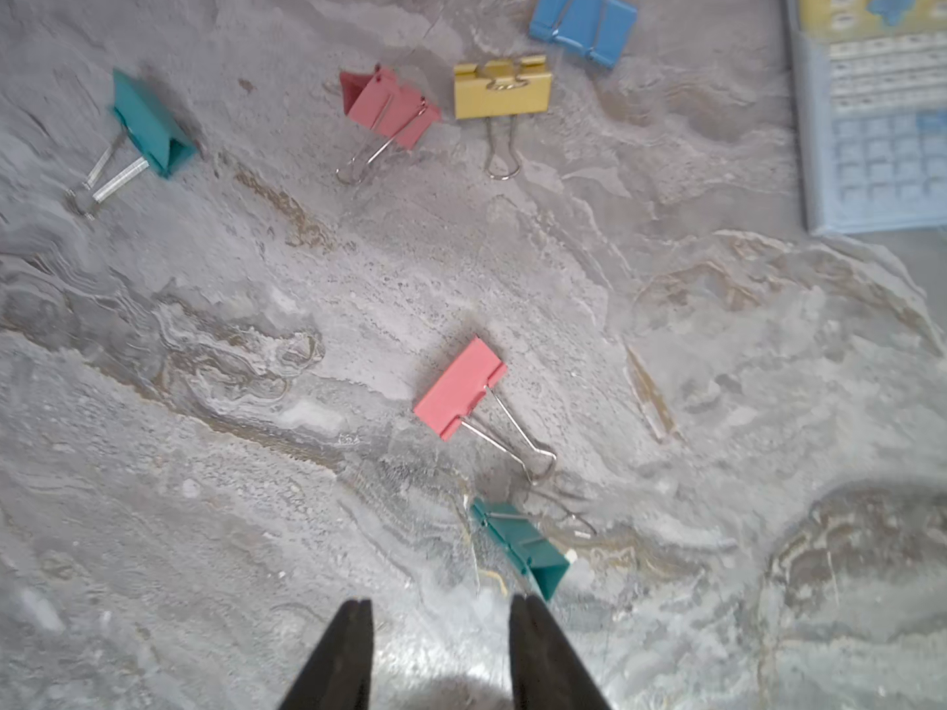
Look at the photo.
1. If the arm is centered on the blue binder clip at (581, 18) and needs to be centered on the calculator, does it move left or right in the camera view?
right
2. Which way should I push the calculator to get it farther from the yellow binder clip at (506, 87): right or left, from the camera's view?
right
3. If the camera image were accidentally flipped horizontally twice, which side of the gripper would the blue binder clip at (581, 18) be on, left or right?
right
